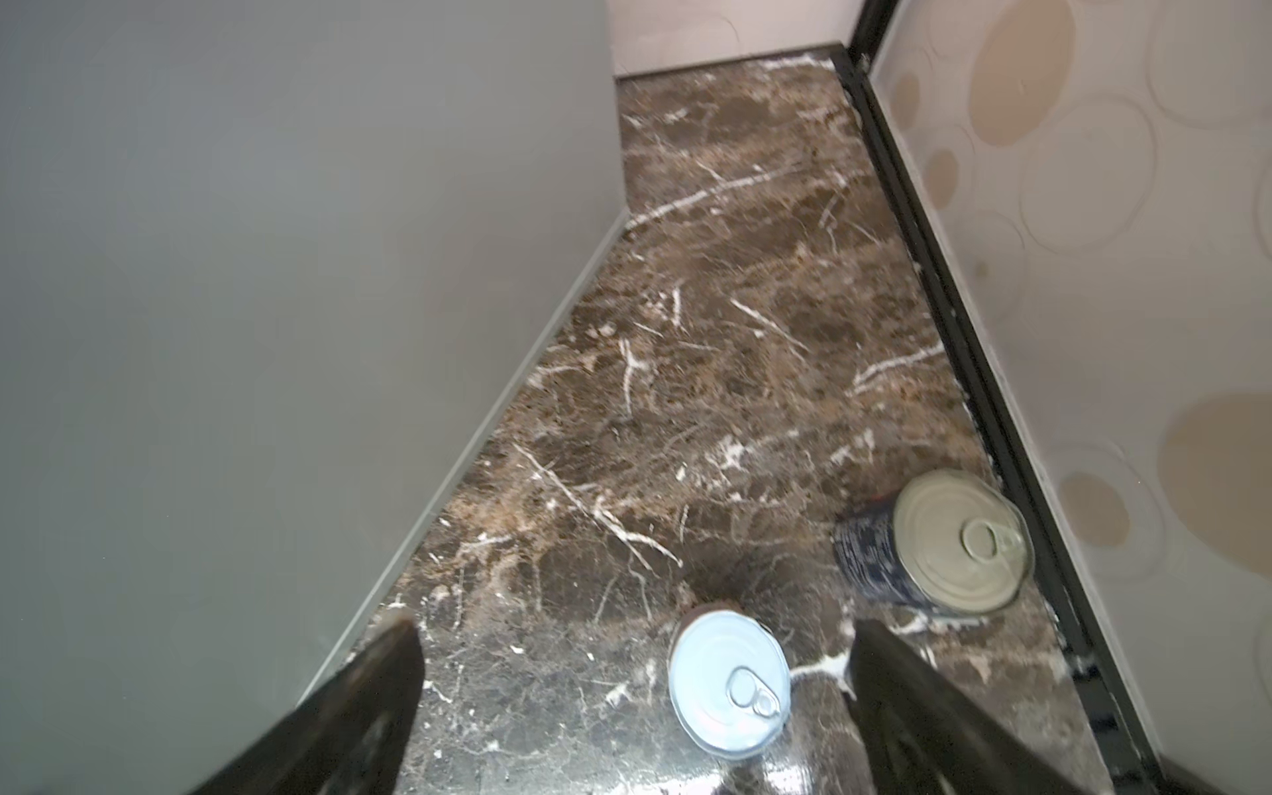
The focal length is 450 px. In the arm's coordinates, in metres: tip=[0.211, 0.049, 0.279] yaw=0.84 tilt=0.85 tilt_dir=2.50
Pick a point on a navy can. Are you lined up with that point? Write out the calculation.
Navy can: at (937, 544)
Where the gripper would land if lowered vertically: (663, 598)
Offset right in the image ≈ 0.157 m
Offset up in the image ≈ 0.030 m
Image right, in the arm's axes = (cos(yaw), sin(yaw)) = (cos(0.84), sin(0.84)) = (0.667, 0.745)
Image up, in the arm's axes = (-sin(yaw), cos(yaw)) = (-0.745, 0.667)
Move = offset right × image right + offset up × image up = 0.157 × (0.667, 0.745) + 0.030 × (-0.745, 0.667) = (0.082, 0.137) m
Goal = tip + move = (0.211, 0.049) + (0.082, 0.137) = (0.293, 0.186) m
Distance to move = √(0.082² + 0.137²) = 0.160 m
Lined up (within 0.02 m)? 0.160 ≥ 0.02, so no
